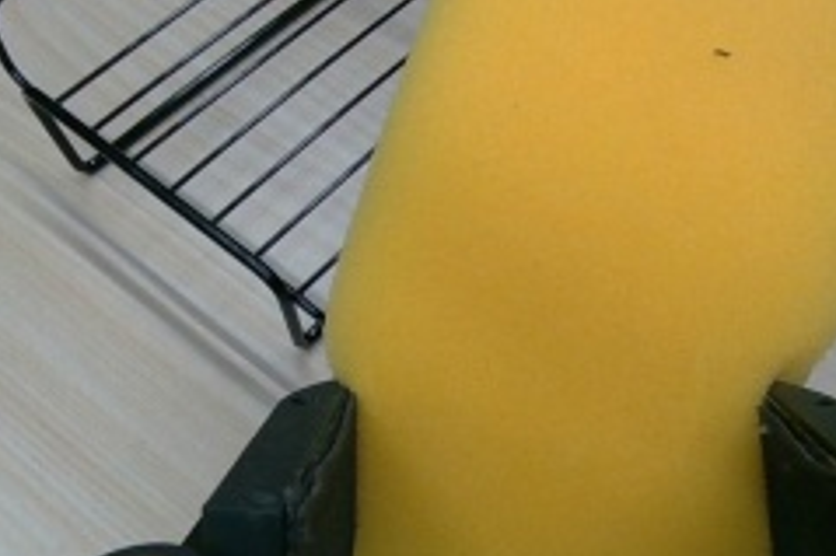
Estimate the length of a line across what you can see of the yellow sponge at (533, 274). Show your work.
Physical size ≈ 6.6 cm
Opposite edges: (354, 234), (831, 341)
Size in the image = √((831 − 354)² + (341 − 234)²) = 489 px
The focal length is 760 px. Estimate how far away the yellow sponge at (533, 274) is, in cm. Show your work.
Distance from the camera = focal length × physical size ÷ size in the image = 760 × 6.6 ÷ 489 = 10.3 cm
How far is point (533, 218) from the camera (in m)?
0.097
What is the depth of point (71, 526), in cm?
22.1
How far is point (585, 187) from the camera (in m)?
0.096
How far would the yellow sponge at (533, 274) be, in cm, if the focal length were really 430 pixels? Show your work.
Distance from the camera = focal length × physical size ÷ size in the image = 430 × 6.6 ÷ 489 = 5.8 cm
